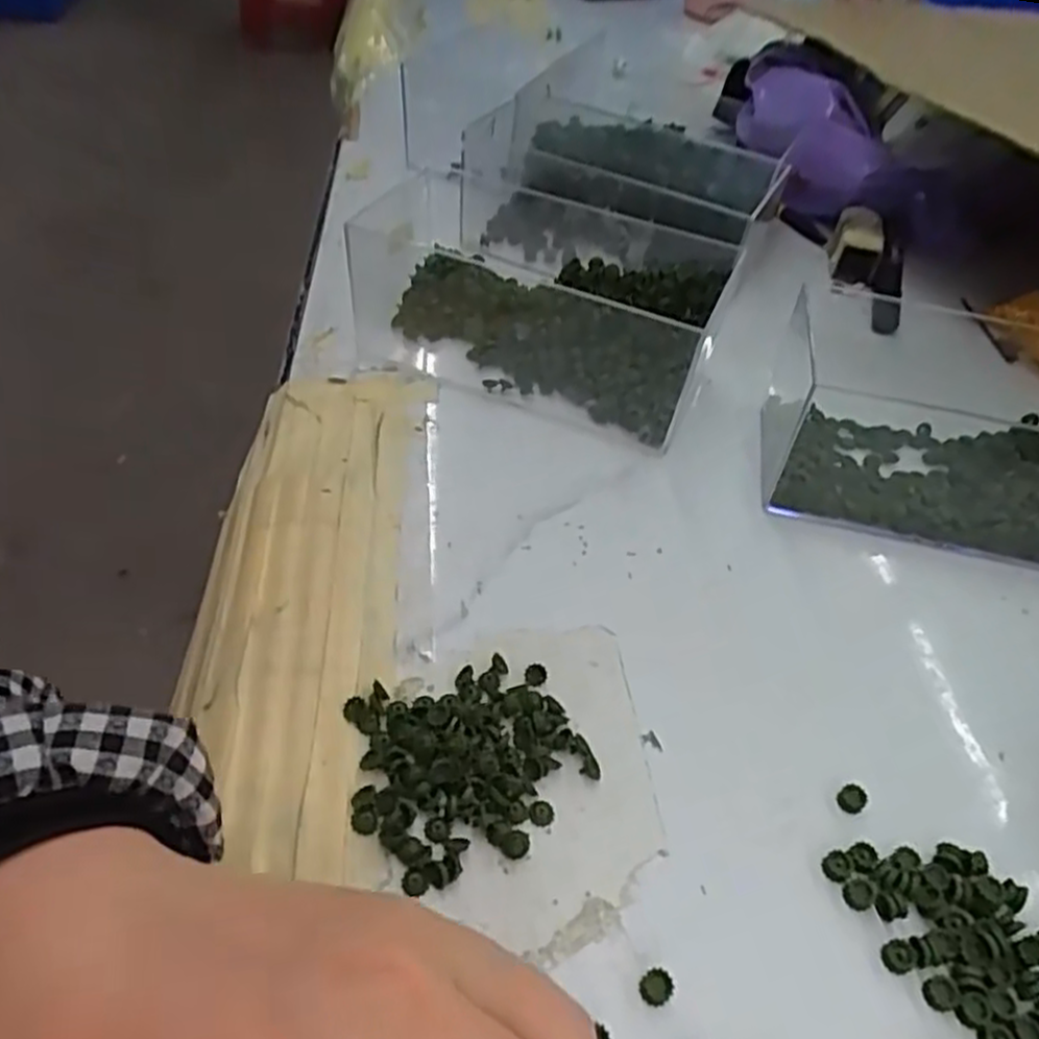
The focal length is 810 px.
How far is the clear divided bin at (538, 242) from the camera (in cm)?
48.7
